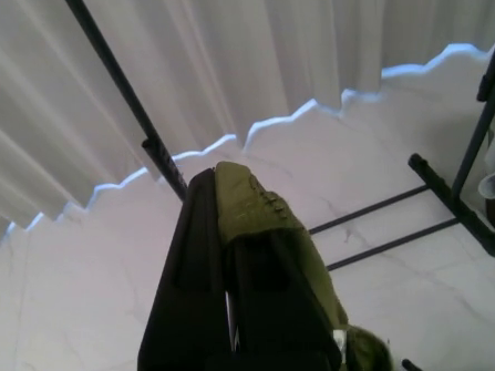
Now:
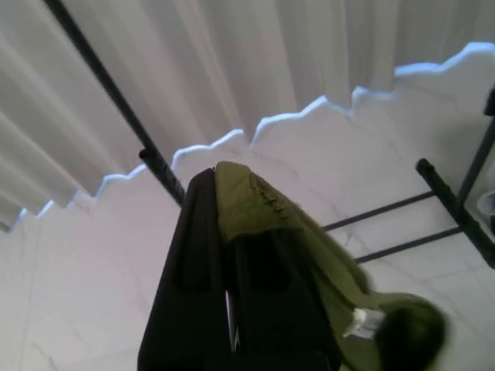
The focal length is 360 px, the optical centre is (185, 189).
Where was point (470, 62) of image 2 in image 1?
[451, 63]
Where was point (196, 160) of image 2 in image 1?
[189, 166]
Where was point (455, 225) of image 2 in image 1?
[452, 216]
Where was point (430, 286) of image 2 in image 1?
[433, 278]
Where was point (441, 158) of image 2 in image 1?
[432, 154]
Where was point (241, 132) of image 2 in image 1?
[234, 137]
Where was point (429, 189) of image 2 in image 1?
[423, 183]
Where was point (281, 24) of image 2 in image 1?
[271, 27]
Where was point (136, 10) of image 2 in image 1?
[128, 13]
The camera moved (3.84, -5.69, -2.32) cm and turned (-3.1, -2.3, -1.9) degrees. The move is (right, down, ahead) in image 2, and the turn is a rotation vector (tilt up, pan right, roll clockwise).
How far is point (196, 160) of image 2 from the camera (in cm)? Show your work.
In image 1: (189, 166)
Lens distortion: small
Corrected for the turn = (189, 166) rotated by (3.1, 2.3, 1.9) degrees = (205, 147)
Disparity in y = 147 − 160 = -13 px
Pixels from centre = 147 − 189 = -42 px
Depth = (focal length × move down − pixels from centre × move ahead) / disparity = (360 × (-5.69) − (-42) × (-2.32)) / (-13) = (-2048.4 − 97.44) / (-13) = -2145.84 / (-13) = 165.1 cm
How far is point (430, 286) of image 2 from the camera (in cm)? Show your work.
In image 1: (433, 278)
Lens distortion: small
Corrected for the turn = (433, 278) rotated by (3.1, 2.3, 1.9) degrees = (449, 268)
Disparity in x = 449 − 430 = 19 px
Pixels from centre = 449 − 185 = 264 px
Depth = (focal length × move right − pixels from centre × move ahead) / disparity = (360 × 3.84 − 264 × (-2.32)) / 19 = (1382.4 − (-612.48)) / 19 = 1994.88 / 19 = 105.0 cm
